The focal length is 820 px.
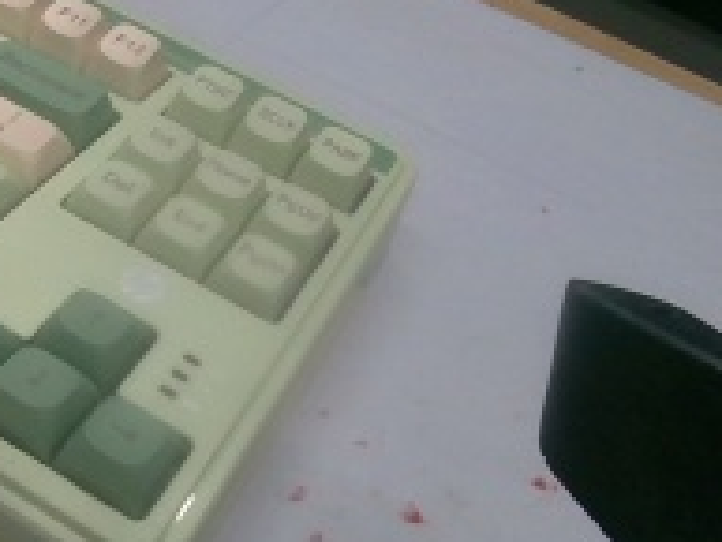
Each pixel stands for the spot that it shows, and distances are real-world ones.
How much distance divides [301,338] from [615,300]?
0.308ft

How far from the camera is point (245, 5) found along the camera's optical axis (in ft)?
1.14

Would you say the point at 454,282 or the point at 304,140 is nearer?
the point at 304,140

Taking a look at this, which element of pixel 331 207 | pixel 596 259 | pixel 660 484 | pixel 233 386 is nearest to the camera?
pixel 660 484

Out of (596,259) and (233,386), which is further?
(596,259)

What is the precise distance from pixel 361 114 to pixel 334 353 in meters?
0.13

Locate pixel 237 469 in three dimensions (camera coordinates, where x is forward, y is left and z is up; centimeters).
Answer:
(15.6, 2.4, -3.9)

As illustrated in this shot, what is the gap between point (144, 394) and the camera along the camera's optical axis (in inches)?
6.11

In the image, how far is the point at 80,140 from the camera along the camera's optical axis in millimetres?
195

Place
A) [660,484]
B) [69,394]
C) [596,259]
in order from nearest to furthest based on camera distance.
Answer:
[660,484] < [69,394] < [596,259]

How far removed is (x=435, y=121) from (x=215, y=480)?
0.21m

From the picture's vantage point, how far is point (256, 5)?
351 mm

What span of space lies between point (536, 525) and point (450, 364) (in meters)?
0.05

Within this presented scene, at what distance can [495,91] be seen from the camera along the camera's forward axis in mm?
370

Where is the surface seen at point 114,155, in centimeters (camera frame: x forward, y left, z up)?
(19.4, 6.1, 2.9)

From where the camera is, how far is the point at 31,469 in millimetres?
134

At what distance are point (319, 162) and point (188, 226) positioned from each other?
0.04m

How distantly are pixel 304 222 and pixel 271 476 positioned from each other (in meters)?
0.06

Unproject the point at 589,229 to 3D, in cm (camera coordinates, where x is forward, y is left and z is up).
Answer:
(31.5, -7.9, 1.4)

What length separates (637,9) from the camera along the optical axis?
5.416 feet

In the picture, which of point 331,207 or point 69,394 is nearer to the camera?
point 69,394

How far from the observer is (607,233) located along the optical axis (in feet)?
1.05

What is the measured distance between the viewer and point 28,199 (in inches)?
7.01
